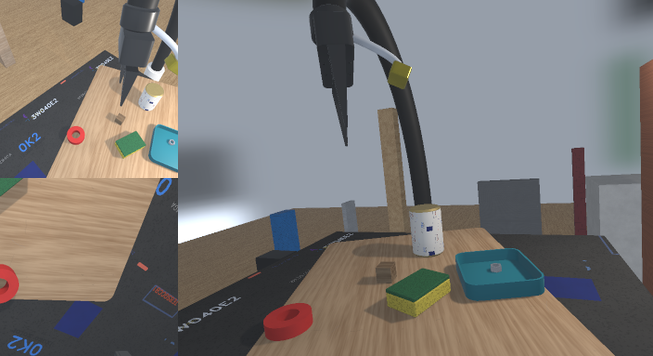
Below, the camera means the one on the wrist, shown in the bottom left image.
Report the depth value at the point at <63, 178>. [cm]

37.4 centimeters

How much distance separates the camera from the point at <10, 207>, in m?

0.350 meters

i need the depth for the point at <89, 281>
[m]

0.492 meters

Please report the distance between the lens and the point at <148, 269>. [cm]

55.3 centimeters

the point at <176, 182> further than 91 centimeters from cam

no

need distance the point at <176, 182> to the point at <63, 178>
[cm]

21.5 centimeters

